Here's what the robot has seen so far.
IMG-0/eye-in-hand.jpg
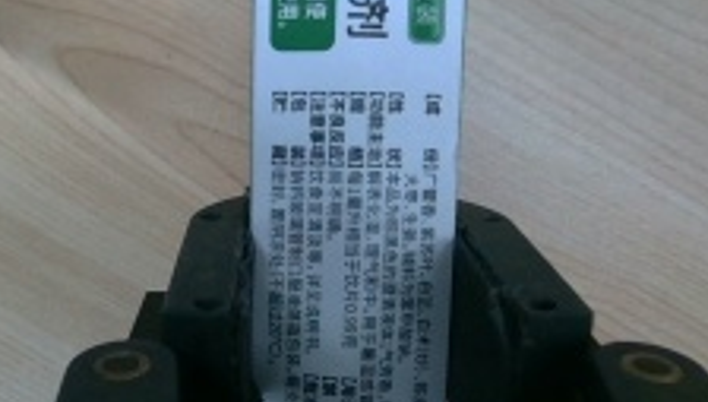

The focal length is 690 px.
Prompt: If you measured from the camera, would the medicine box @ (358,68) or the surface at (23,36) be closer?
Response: The medicine box @ (358,68)

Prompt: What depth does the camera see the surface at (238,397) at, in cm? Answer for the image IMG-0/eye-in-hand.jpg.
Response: 7.6 centimeters

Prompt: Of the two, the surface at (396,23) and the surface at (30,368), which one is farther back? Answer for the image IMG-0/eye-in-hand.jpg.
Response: The surface at (30,368)

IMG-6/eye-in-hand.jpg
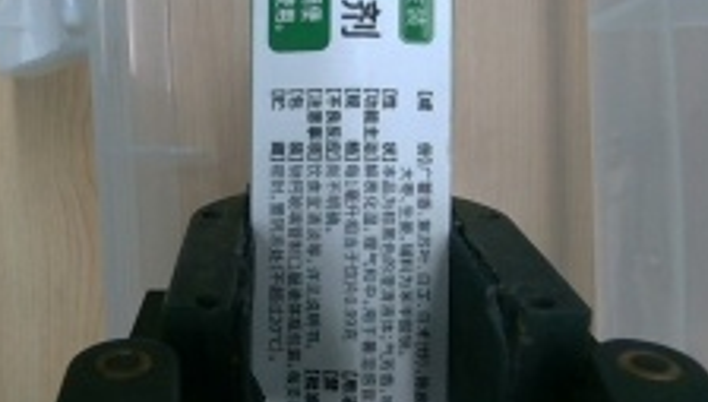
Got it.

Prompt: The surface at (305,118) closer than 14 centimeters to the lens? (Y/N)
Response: Y

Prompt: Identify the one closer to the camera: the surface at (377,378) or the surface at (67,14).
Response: The surface at (377,378)

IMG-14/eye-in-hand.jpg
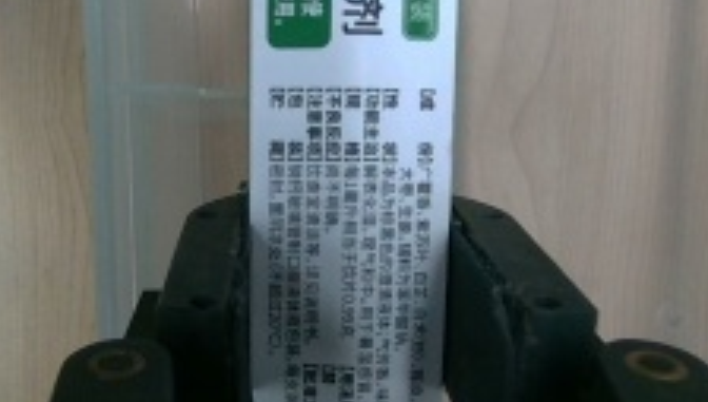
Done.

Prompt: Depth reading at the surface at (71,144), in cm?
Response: 19.9 centimeters

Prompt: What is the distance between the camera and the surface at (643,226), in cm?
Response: 22.2 centimeters

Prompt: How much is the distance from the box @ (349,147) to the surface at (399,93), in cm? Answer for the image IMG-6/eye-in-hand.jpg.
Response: 1.0 centimeters

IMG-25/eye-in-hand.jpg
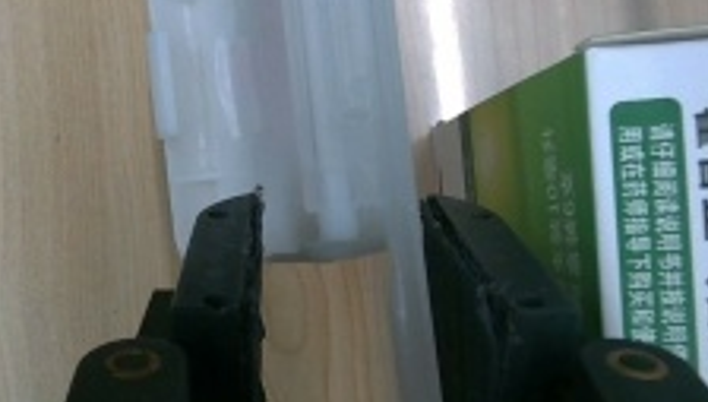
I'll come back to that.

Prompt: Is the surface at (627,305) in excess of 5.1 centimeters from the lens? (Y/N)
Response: Y

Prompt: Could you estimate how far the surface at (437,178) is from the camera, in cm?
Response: 17.9 centimeters

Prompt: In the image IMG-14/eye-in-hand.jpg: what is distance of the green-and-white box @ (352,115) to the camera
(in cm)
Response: 9.3 centimeters

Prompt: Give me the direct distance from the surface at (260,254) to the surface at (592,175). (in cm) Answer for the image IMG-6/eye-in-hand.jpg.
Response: 21.2 centimeters

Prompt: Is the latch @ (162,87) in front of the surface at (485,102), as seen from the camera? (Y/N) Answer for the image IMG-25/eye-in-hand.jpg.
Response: N

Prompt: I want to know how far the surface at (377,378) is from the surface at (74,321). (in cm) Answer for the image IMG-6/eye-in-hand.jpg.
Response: 19.1 centimeters

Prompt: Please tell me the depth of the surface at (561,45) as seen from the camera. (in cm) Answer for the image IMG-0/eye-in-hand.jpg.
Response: 19.7 centimeters

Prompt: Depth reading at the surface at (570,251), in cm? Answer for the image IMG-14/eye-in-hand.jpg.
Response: 22.0 centimeters

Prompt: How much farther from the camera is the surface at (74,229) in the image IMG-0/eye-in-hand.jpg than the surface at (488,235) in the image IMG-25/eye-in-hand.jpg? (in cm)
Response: 9.9 centimeters

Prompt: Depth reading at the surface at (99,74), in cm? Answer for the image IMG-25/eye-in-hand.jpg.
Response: 17.6 centimeters

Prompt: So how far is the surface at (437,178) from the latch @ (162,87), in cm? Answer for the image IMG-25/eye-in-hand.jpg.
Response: 7.2 centimeters

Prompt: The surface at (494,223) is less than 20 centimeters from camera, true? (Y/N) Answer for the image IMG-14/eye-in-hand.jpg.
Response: Y

